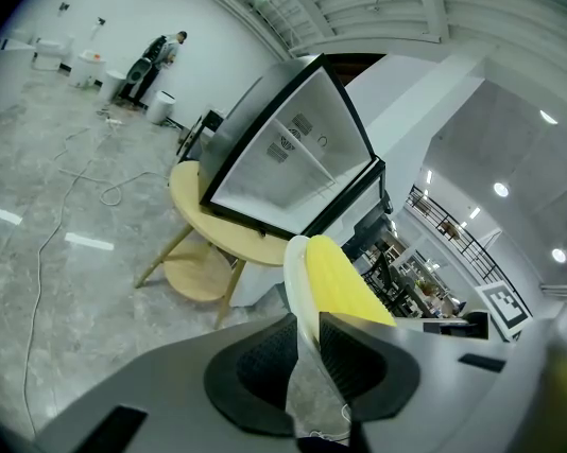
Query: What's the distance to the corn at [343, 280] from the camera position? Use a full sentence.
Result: Measured from the camera, the corn at [343, 280] is 12.1 cm away.
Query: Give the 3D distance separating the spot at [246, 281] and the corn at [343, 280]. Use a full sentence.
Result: The straight-line distance between the spot at [246, 281] and the corn at [343, 280] is 97.4 cm.
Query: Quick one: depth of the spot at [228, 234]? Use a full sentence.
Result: The picture puts the spot at [228, 234] at a depth of 44.1 cm.
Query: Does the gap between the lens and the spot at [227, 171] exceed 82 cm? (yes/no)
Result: No
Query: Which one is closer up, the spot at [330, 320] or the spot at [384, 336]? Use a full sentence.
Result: Looking at the spot at [330, 320] and the spot at [384, 336], what sits nearer the lens is the spot at [384, 336].
